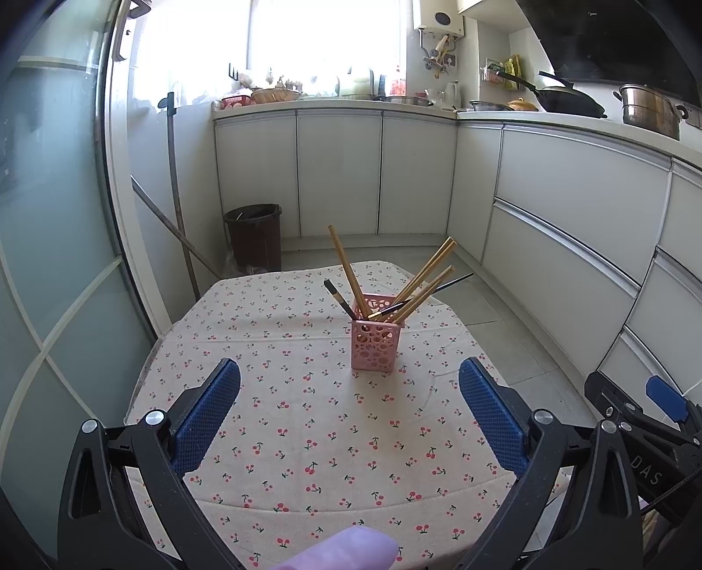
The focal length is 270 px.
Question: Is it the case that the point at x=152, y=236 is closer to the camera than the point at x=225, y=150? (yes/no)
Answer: yes

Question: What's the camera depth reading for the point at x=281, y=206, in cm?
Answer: ~126.3 cm

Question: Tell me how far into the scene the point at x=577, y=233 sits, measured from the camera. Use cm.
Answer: ~57.2 cm

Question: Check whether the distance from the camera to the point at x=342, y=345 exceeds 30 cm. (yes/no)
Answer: yes

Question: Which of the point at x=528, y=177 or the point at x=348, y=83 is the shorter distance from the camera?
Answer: the point at x=528, y=177

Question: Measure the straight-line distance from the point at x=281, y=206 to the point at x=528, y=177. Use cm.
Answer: ~109.1 cm

